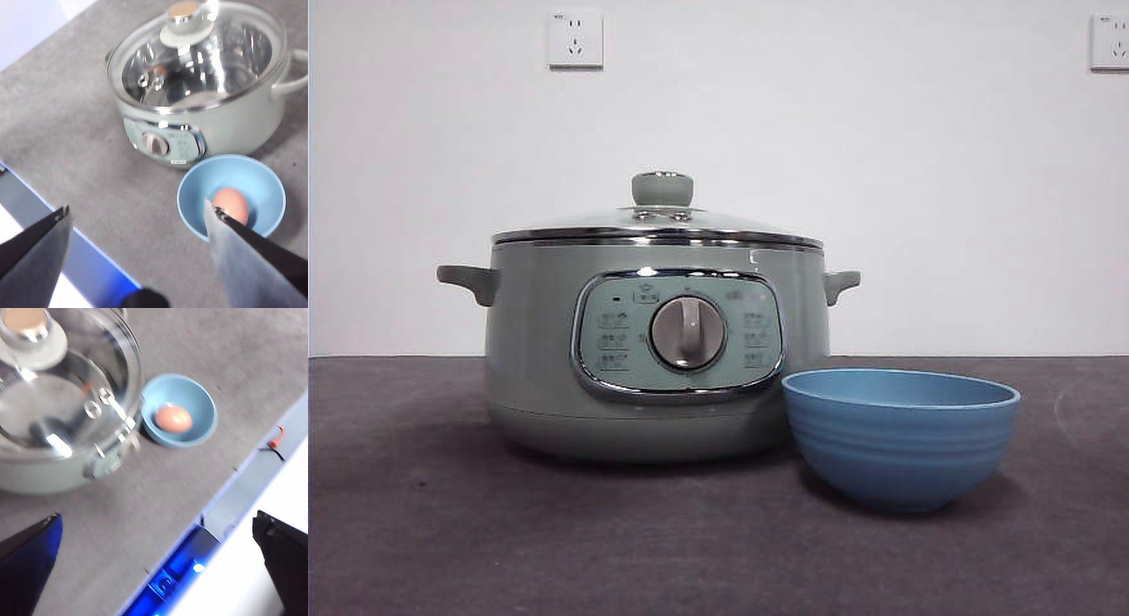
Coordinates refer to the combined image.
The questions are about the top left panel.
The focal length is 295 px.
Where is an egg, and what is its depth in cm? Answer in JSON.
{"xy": [231, 205], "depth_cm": 35.4}
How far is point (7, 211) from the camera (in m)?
0.495
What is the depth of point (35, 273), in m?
0.094
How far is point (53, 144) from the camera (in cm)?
56.6
